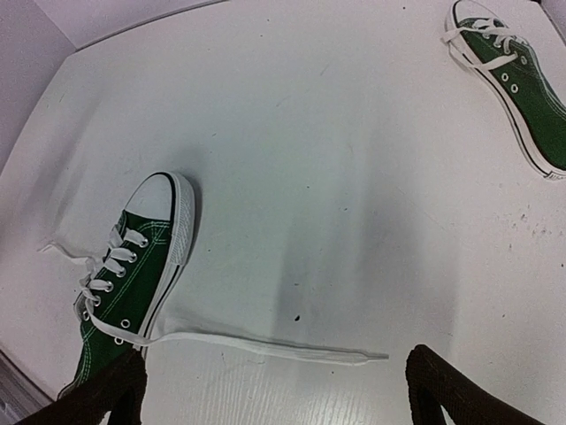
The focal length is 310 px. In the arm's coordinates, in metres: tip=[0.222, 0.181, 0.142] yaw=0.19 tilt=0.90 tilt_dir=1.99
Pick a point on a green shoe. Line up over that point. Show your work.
Green shoe: pixel (128, 283)
Spot straight below the gripper: (329, 349)
Error right in the image ≈ -0.166 m
Error up in the image ≈ 0.050 m
Image right, in the arm's axes = (cos(yaw), sin(yaw)) = (cos(0.19), sin(0.19)) = (0.982, 0.189)
Image up, in the arm's axes = (-sin(yaw), cos(yaw)) = (-0.189, 0.982)
Move = error right × image right + error up × image up = -0.166 × (0.982, 0.189) + 0.050 × (-0.189, 0.982) = (-0.172, 0.018) m
Goal = tip + move = (0.222, 0.181) + (-0.172, 0.018) = (0.050, 0.199) m
Length of the move = √((-0.172)² + 0.018²) = 0.173 m
Lined up already (within 0.02 m)? 0.173 ≥ 0.02, so no
